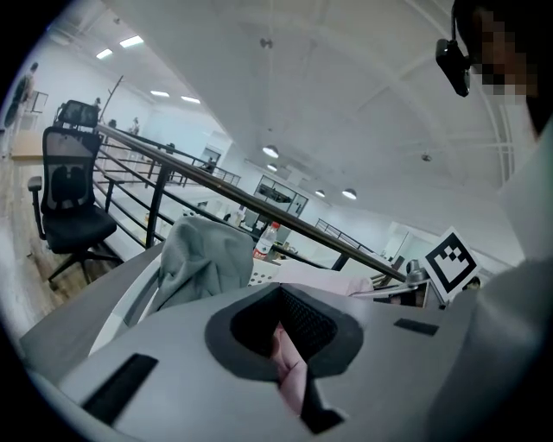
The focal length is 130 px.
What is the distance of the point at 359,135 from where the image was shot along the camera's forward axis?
2845 mm

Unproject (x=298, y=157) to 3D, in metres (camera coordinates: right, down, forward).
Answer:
(0.890, -2.758, 5.504)

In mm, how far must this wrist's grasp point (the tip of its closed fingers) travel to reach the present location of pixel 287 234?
8508

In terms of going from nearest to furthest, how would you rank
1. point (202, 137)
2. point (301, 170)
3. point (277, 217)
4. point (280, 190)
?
point (277, 217) < point (202, 137) < point (301, 170) < point (280, 190)

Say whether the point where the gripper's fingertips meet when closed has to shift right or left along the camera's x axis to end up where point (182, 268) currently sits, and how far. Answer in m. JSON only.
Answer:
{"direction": "left", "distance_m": 0.114}

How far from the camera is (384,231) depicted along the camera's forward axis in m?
3.887

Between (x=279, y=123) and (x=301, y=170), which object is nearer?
(x=279, y=123)

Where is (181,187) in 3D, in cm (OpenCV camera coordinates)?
(-267.1, -85.8, 305.2)

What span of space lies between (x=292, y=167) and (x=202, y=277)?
264.21 inches

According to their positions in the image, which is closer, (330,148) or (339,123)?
(339,123)

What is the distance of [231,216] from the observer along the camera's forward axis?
7.430 m

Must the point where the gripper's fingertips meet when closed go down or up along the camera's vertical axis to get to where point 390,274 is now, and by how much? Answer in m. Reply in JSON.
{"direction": "down", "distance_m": 0.466}

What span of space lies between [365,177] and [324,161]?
1709 mm

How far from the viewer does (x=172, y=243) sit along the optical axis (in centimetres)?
13.1

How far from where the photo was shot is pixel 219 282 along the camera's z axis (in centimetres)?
17.4

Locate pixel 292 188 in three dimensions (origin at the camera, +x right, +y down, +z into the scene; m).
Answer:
(0.762, -1.677, 7.059)

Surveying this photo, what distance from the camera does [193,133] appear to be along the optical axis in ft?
13.529

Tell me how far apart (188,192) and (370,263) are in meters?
4.166

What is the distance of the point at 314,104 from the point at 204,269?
3.936m

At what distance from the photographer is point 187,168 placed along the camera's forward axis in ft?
2.230

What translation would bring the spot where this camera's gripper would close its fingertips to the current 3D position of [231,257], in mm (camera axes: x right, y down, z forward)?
(-86, 11, 95)

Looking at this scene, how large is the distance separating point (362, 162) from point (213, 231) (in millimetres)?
4987

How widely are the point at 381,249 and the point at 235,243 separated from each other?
16.787 ft

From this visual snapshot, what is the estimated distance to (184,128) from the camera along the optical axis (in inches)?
154.25

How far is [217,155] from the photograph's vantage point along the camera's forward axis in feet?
15.758

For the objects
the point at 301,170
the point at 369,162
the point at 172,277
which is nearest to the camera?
the point at 172,277

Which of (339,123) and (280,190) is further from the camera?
(280,190)
